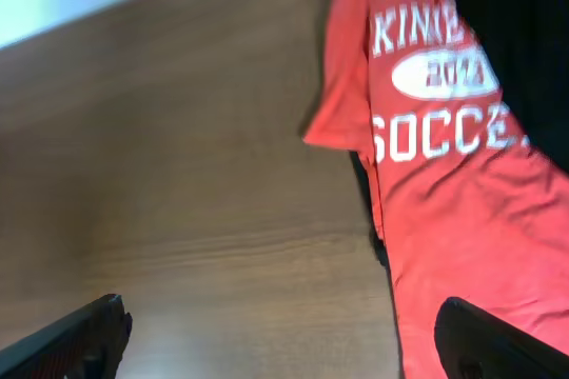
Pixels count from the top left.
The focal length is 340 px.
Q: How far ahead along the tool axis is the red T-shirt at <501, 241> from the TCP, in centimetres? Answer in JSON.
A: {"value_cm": 23}
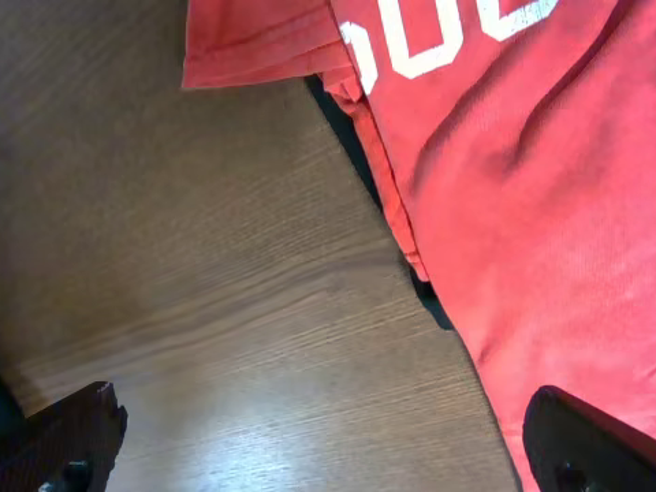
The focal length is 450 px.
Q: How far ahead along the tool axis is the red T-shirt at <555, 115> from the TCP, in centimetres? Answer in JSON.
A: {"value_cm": 10}
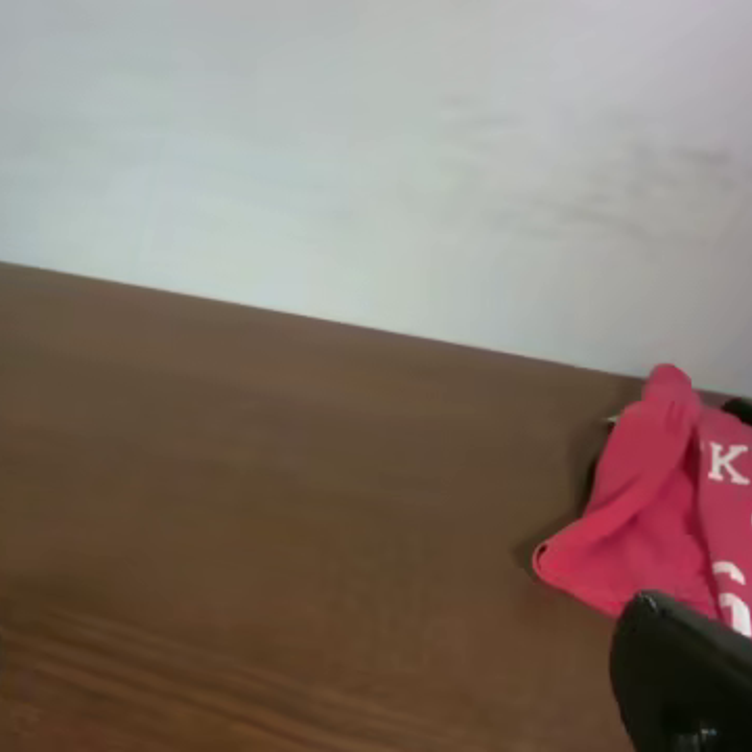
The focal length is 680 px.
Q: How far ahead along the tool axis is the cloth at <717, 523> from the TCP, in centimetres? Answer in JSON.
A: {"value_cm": 23}
